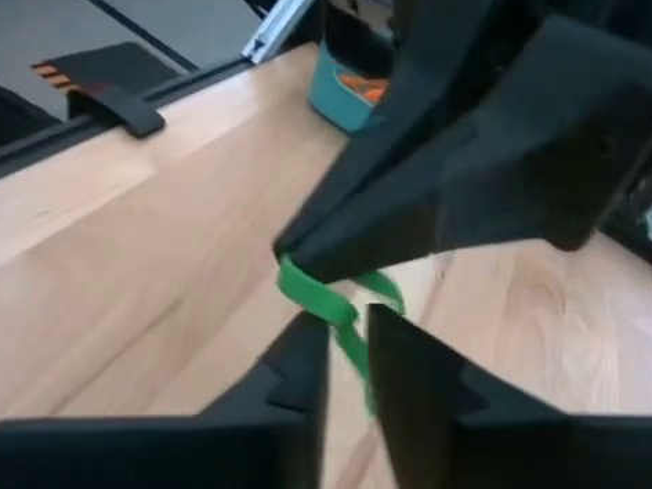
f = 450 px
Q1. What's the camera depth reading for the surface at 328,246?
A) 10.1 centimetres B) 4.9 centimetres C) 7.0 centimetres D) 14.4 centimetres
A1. A)

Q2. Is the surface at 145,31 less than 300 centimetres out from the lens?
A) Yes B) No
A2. A)

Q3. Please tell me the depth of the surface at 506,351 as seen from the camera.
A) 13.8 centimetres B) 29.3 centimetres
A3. B)

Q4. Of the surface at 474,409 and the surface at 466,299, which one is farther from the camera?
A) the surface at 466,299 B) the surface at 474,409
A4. A)

